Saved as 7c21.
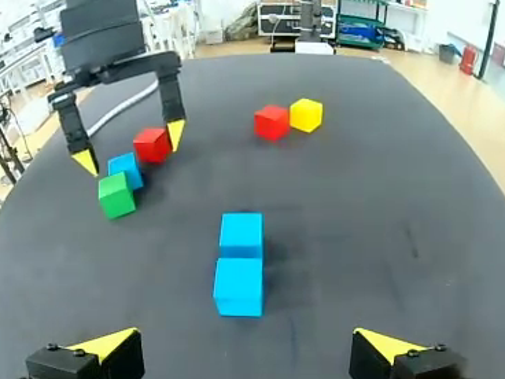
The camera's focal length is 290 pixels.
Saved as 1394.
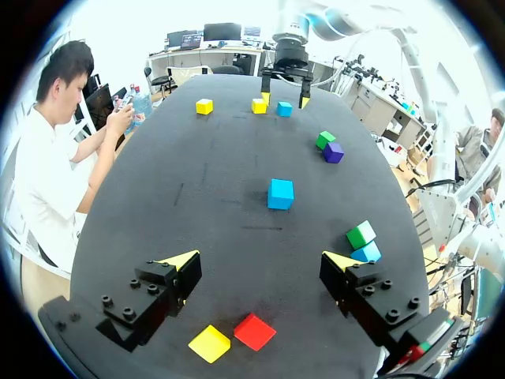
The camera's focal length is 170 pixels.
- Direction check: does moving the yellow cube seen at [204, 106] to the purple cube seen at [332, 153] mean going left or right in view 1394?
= right
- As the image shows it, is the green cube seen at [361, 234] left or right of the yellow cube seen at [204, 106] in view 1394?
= right
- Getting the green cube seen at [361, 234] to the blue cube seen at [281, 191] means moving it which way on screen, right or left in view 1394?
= left
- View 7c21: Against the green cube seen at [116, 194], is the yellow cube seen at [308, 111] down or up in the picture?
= up
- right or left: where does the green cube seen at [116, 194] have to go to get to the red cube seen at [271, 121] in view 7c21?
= right
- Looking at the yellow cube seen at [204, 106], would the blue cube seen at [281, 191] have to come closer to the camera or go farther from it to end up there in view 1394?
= farther
